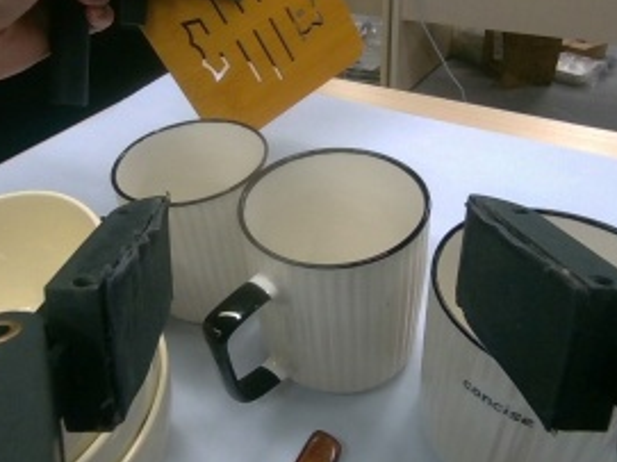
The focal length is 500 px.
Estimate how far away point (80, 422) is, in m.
0.070
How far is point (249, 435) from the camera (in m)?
0.240
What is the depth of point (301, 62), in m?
0.378
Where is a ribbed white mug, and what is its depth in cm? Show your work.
Pixel: (335, 203)
Edges: (299, 382), (342, 149)
Apparent span = √((342 - 299)² + (382 - 149)²) = 237 px
Real span ≈ 12.0 cm
Depth = focal length · real span / apparent span = 500 · 12.0 / 237 = 25.3 cm
